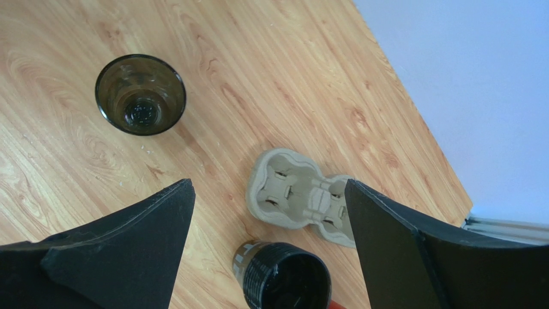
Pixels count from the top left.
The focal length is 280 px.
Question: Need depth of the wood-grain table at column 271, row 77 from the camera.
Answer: Maybe 46.5 cm.

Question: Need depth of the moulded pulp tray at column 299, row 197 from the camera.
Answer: Maybe 41.5 cm.

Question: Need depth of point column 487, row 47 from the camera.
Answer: Maybe 44.7 cm.

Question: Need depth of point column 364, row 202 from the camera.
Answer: Maybe 12.1 cm.

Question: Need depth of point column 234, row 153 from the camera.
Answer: Maybe 42.5 cm.

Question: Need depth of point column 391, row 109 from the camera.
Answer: Maybe 57.6 cm.

